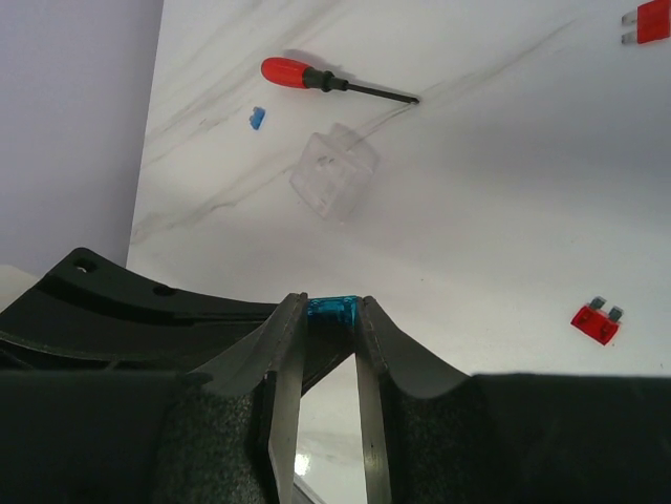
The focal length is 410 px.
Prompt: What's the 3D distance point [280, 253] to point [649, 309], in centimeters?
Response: 27.9 centimeters

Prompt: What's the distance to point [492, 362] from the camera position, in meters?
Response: 0.247 meters

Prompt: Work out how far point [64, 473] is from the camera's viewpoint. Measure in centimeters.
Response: 2.9 centimeters

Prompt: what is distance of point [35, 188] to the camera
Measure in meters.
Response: 0.545 meters

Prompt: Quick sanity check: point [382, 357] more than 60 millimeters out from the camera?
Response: yep

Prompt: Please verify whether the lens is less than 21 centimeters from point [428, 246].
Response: nope

